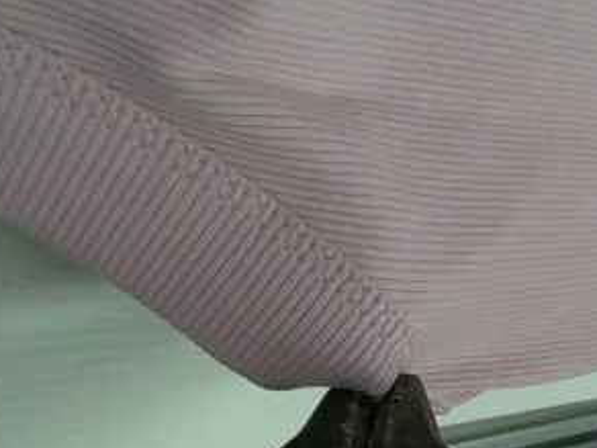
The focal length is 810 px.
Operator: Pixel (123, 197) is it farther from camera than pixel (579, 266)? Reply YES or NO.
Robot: NO
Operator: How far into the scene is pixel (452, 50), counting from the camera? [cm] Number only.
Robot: 16.0
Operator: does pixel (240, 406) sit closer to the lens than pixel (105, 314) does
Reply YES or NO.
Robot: NO
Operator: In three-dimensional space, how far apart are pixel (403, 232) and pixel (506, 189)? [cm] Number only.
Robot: 3.1
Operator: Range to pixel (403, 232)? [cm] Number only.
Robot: 16.9
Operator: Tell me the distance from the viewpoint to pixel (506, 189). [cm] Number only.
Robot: 18.4
